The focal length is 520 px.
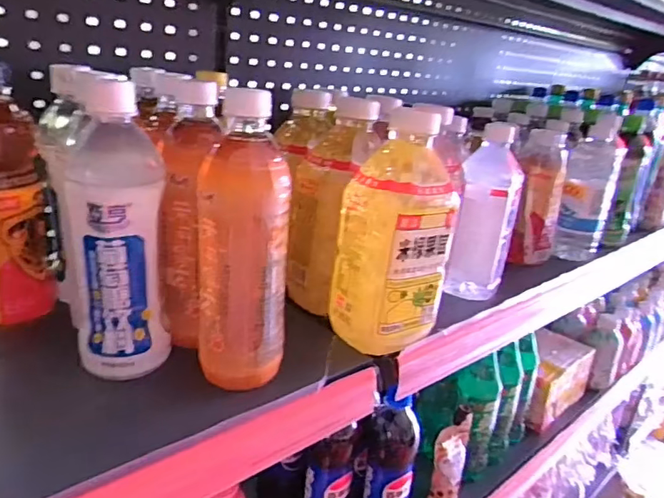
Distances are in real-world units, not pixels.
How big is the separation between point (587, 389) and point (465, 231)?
27.24 inches

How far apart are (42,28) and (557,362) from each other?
99.3 cm

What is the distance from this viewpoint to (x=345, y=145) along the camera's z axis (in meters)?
0.478

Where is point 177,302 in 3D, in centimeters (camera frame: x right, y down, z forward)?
(-12.7, 4.4, 42.4)

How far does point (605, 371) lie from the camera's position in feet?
3.604

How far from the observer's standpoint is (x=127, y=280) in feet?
1.211

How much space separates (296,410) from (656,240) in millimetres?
1214

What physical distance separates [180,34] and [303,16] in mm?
166

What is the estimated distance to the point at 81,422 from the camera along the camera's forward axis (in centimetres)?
36.3

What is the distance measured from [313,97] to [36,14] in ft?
0.863

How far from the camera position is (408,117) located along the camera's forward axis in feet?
1.377

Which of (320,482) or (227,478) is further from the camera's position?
(320,482)

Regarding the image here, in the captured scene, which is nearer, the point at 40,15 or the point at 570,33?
the point at 40,15

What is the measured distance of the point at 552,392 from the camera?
94.3 cm

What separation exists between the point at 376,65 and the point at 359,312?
43.3 centimetres

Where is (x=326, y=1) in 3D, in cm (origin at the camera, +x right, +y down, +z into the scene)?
(-0.7, -30.9, 64.2)

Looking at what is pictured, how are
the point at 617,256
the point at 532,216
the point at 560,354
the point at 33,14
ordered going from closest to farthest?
the point at 33,14 → the point at 532,216 → the point at 560,354 → the point at 617,256

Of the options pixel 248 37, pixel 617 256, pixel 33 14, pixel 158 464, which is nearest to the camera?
pixel 158 464

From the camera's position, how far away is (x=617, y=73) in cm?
143.2

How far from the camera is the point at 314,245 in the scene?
49.0cm

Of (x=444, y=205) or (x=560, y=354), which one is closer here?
(x=444, y=205)

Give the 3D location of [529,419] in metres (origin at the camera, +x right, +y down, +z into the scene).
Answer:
(0.342, 0.295, 0.893)

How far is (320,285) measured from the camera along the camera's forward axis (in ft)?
1.610
